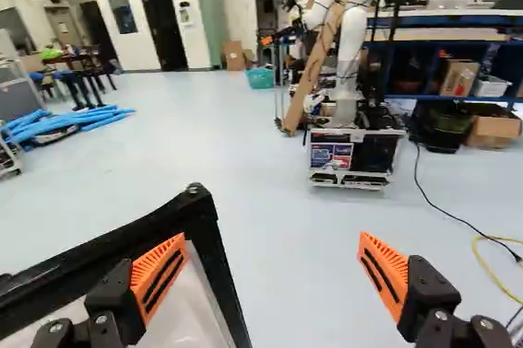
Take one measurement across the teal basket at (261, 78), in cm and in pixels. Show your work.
Real size: about 48.6 cm
Edges: (247, 78), (273, 78)
Size in the image = 273 - 247 = 26 px
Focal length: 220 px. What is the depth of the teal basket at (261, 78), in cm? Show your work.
Distance from the camera = focal length * real size / size in the image = 220 * 48.6 / 26 = 411.2 cm
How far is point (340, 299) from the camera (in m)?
0.92
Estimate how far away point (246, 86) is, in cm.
445.4
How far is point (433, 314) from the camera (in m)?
0.11
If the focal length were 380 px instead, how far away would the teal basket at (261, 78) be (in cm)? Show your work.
Distance from the camera = focal length * real size / size in the image = 380 * 48.6 / 26 = 710.3 cm
